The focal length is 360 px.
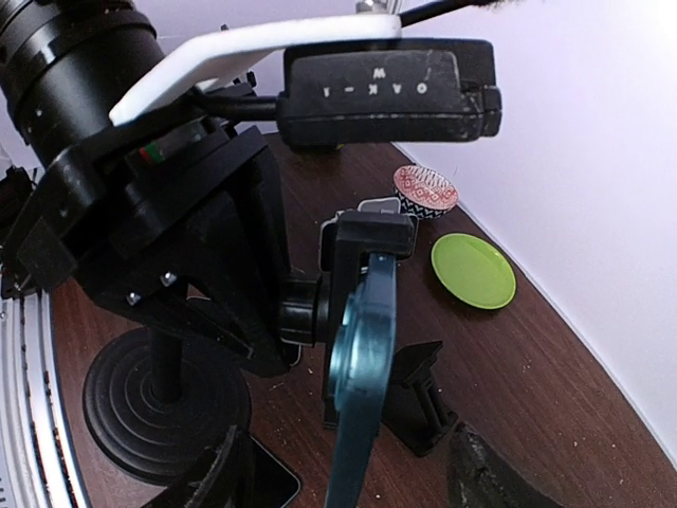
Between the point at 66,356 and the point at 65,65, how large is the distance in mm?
397

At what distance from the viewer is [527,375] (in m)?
0.44

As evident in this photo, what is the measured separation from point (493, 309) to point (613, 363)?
0.26m

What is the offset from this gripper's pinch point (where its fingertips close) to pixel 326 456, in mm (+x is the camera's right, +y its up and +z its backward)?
(-20, -158, -238)

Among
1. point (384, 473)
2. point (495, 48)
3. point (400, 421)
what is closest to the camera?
point (384, 473)

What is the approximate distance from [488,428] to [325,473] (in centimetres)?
20.6

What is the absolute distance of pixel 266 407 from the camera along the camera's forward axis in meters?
0.35

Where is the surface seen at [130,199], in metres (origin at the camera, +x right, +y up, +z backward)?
(-0.047, 0.011, -0.069)

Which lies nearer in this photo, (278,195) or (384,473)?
(278,195)

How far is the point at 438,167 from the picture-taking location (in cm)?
73.1

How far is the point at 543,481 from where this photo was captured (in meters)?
0.34

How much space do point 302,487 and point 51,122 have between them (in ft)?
1.17

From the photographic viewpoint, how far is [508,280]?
54.1cm

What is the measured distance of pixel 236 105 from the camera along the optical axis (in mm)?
89

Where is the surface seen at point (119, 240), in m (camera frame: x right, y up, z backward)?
(-0.052, 0.002, -0.072)

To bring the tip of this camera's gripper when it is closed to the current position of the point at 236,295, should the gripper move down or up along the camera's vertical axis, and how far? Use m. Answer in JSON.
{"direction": "up", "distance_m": 0.041}

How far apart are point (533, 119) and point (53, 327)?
0.77 m

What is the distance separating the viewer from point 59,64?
0.07 meters

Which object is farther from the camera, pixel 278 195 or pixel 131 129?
pixel 278 195

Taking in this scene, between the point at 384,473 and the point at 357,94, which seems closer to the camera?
the point at 357,94

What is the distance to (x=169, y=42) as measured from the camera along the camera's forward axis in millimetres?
507

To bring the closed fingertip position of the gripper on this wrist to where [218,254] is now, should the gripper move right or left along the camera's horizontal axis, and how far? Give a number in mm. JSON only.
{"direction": "left", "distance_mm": 35}

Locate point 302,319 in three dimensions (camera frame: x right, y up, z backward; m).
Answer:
(-0.014, -0.023, -0.119)

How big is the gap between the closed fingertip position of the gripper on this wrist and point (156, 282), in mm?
74

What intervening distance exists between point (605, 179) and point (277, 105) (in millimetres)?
554

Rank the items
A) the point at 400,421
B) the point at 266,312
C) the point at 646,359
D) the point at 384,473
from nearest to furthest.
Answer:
the point at 266,312 → the point at 384,473 → the point at 400,421 → the point at 646,359

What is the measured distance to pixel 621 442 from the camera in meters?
0.38
